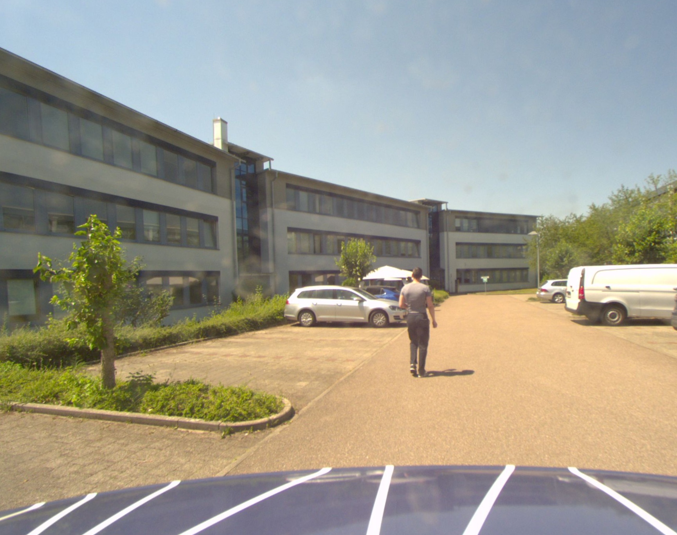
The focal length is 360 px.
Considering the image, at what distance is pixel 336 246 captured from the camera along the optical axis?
30.4 meters

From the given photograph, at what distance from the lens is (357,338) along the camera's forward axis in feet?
35.5

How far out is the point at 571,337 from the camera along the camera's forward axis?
882 centimetres

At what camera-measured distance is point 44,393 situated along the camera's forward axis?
18.1 feet

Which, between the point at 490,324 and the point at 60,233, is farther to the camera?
the point at 60,233

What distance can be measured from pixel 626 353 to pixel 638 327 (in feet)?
15.3

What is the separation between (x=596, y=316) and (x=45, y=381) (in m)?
13.0

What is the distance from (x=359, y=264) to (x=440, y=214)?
29.9 metres

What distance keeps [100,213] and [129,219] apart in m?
3.47

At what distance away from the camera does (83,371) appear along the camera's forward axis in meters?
7.27

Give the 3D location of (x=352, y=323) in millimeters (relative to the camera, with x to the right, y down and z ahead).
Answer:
(569, 1962, 12395)

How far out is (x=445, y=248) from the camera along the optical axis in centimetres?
4106

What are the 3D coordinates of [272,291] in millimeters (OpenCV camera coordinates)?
(-4351, 1729, 26057)

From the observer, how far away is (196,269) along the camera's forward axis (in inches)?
818

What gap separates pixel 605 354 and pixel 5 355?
11.0 m

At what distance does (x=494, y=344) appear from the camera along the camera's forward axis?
853cm

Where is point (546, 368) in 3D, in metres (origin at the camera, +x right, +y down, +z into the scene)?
(3.92, 1.88, 6.06)

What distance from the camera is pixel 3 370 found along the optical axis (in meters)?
6.42

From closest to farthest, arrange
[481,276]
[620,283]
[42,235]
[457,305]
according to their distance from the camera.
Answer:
[620,283] < [42,235] < [457,305] < [481,276]

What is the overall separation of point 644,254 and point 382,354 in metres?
10.3

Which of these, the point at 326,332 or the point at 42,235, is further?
the point at 42,235

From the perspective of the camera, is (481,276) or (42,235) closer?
(42,235)

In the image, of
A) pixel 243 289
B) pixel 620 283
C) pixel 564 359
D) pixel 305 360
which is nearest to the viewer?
pixel 564 359
